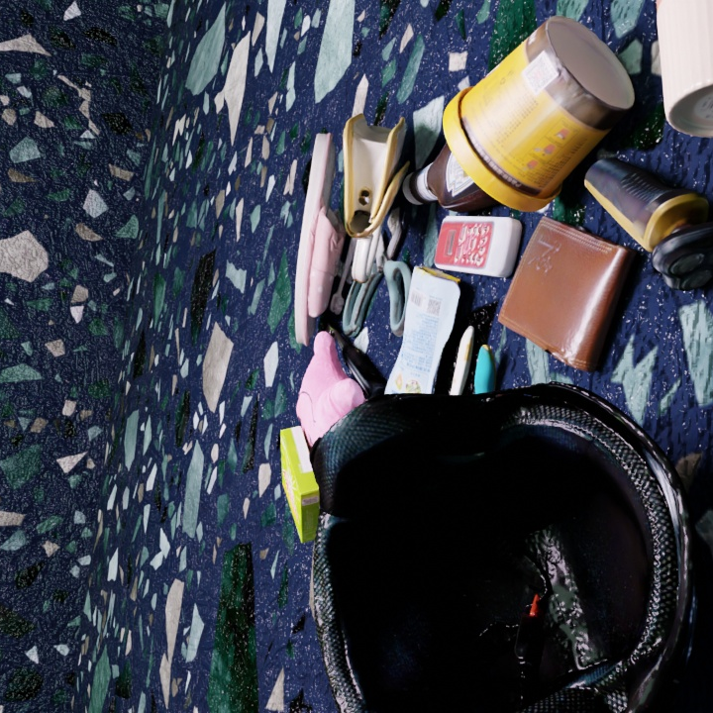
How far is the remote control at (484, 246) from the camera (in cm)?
87.9
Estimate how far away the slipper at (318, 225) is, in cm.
117.3
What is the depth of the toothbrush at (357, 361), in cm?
109.3
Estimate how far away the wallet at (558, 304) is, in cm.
72.9
